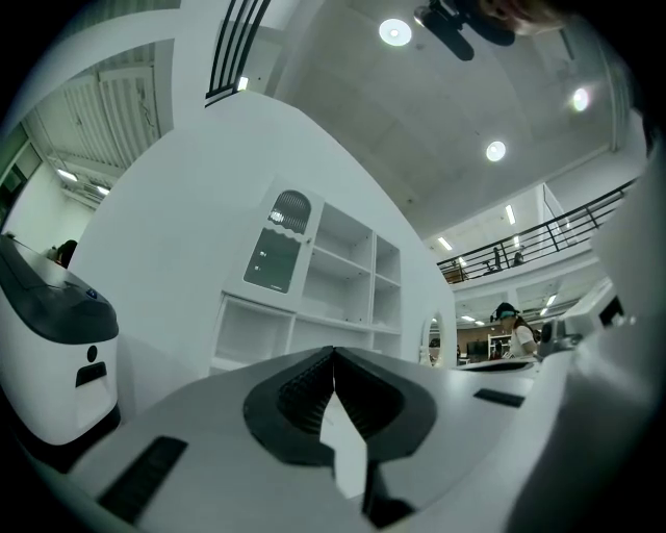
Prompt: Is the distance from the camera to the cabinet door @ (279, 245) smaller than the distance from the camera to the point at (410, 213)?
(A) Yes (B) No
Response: (A) Yes

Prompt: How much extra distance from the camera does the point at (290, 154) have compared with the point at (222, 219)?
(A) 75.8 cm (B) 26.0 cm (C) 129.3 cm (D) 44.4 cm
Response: (D) 44.4 cm

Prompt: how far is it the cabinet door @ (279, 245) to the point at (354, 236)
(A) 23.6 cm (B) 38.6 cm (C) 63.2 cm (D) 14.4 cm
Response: (C) 63.2 cm

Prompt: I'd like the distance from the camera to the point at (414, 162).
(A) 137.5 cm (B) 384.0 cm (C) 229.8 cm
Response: (B) 384.0 cm

